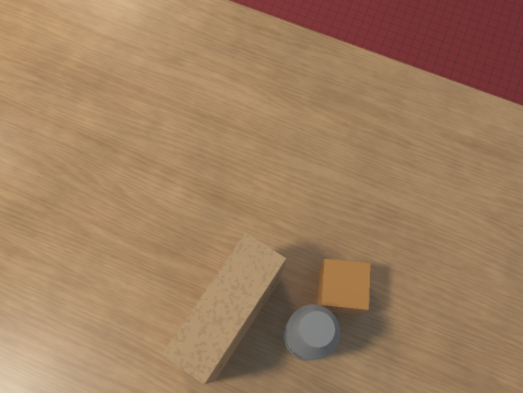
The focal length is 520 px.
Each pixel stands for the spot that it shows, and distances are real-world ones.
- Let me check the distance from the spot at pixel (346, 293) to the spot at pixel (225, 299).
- 5 inches.
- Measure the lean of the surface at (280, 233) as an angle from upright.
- 90 degrees.
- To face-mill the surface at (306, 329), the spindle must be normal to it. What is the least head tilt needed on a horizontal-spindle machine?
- 90 degrees.
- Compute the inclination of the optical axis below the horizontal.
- 71 degrees.
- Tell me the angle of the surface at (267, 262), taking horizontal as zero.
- 0 degrees.
